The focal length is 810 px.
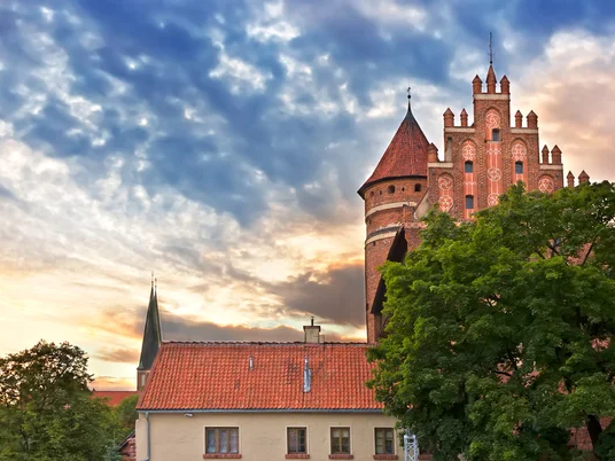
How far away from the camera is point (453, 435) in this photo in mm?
24282

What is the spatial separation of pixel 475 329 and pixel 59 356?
19595mm

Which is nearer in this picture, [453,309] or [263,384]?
[453,309]

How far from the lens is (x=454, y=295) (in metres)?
23.2

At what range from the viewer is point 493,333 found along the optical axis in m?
23.0

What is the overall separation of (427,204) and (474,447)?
690 inches

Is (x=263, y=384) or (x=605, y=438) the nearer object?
(x=605, y=438)

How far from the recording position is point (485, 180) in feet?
125

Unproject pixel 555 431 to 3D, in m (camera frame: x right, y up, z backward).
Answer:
(7.17, -5.81, -23.42)

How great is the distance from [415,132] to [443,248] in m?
33.9

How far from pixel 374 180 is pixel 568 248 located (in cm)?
3234

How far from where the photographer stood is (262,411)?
33.6 meters

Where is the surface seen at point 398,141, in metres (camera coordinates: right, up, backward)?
(6.37, 6.21, -56.67)

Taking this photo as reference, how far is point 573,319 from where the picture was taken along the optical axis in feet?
77.8

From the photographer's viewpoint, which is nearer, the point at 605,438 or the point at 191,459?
the point at 605,438

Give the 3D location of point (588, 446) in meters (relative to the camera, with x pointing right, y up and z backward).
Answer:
(9.34, -7.20, -26.98)

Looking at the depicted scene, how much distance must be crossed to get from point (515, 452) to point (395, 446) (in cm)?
1260

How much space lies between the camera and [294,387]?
114 ft

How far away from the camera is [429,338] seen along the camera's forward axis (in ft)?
79.1

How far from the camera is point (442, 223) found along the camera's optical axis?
89.2 ft

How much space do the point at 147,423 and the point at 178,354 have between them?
3.78m
